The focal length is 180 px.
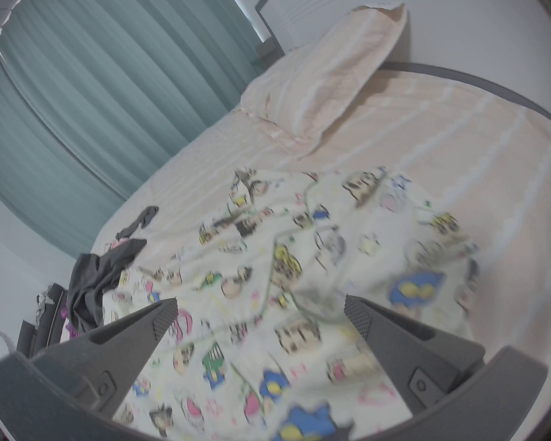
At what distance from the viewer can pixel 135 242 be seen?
416mm

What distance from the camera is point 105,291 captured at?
0.312m

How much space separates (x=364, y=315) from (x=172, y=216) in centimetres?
49.3

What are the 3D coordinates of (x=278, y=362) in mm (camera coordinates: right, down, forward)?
(5, 132, 141)

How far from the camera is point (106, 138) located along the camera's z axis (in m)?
0.957

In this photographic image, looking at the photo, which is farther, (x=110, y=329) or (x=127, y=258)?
(x=127, y=258)

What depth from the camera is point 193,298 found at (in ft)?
0.711

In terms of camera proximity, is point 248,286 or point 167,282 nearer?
point 248,286

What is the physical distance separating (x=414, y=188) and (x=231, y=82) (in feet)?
4.794

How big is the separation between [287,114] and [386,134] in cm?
19.6

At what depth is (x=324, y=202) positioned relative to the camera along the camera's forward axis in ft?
0.673

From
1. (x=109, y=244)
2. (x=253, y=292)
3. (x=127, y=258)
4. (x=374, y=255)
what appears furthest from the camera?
(x=109, y=244)

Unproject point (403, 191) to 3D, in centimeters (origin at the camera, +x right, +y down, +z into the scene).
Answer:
(14.3, -3.0, 17.4)

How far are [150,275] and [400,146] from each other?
1.597ft

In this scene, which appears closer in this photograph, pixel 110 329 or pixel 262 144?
pixel 110 329

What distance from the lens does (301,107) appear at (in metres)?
0.312

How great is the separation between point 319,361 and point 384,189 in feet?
0.614

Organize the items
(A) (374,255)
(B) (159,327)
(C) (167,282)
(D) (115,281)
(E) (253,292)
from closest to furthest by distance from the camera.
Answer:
(B) (159,327) < (A) (374,255) < (E) (253,292) < (C) (167,282) < (D) (115,281)

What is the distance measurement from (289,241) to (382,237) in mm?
95

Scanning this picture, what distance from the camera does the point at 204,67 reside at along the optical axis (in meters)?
0.951

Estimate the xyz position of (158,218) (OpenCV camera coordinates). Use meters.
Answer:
(-0.366, -0.005, 0.491)

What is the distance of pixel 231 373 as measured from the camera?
14.2 centimetres

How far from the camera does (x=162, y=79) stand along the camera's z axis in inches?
34.75
